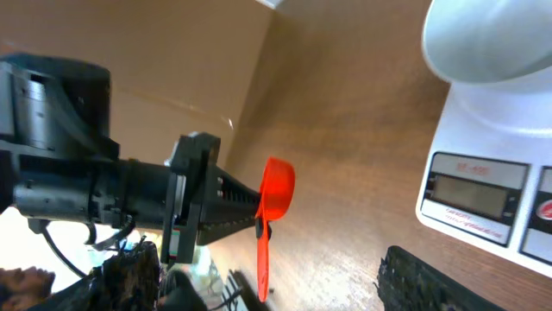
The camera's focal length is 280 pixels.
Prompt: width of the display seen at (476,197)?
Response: 2.0 centimetres.

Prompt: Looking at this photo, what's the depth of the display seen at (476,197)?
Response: 20.1 centimetres.

